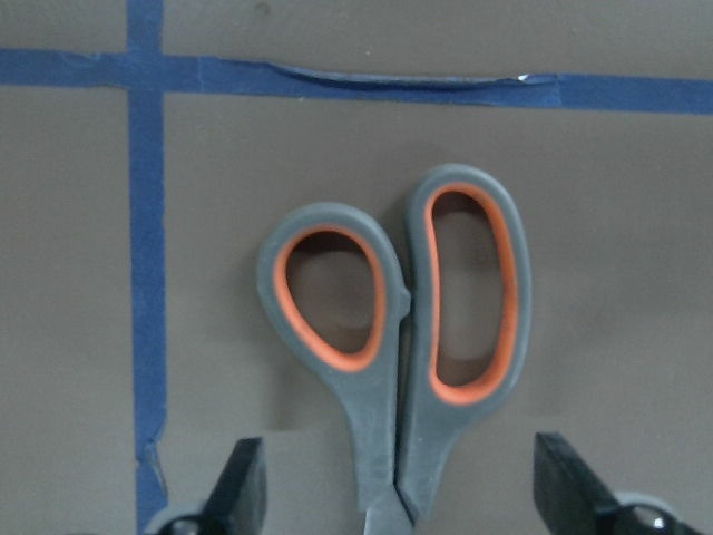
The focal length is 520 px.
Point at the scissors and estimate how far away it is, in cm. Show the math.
Pixel: (402, 451)
Opposite edges: (327, 383), (530, 292)
Size in the image = √((530 - 327)² + (383 - 292)²) = 222 px
True size ≈ 6.7 cm
Depth = focal length · true size / size in the image = 520 · 6.7 / 222 = 15.7 cm
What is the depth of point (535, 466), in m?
0.148
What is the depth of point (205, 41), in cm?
14.4
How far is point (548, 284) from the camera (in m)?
0.157
